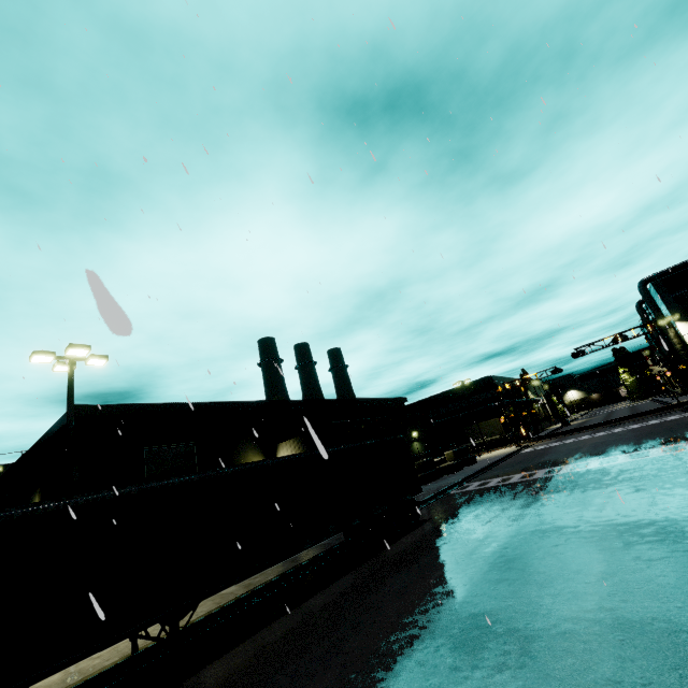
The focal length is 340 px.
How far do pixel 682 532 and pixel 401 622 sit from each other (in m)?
6.57

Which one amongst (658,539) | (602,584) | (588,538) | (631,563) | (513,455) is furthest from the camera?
(513,455)

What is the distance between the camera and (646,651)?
4.52 m

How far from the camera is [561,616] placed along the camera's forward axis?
19.0 ft

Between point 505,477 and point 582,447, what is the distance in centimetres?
949

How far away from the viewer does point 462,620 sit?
6.51m

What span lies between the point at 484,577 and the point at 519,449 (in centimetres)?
3600

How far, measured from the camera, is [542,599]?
256 inches

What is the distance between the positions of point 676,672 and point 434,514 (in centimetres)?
1374

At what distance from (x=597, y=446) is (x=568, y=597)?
24.2 m

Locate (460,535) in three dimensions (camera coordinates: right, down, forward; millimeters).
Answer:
(4111, 6763, 12125)

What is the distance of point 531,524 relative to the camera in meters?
11.3

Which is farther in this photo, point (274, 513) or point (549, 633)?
point (274, 513)

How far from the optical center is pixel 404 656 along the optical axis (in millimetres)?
5883

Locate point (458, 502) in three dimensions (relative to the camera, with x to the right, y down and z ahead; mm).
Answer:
(6131, 8491, 18422)

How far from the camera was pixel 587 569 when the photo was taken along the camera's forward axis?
7188 millimetres

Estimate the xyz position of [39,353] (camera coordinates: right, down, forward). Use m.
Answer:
(-11.55, 0.35, 13.04)

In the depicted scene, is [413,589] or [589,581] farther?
[413,589]

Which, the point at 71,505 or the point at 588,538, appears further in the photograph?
the point at 588,538

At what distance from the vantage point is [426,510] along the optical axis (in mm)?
18797

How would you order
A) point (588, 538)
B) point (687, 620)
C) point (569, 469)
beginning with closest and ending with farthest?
point (687, 620) < point (588, 538) < point (569, 469)

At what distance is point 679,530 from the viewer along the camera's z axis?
7816 millimetres

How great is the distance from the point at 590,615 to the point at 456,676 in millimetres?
2488
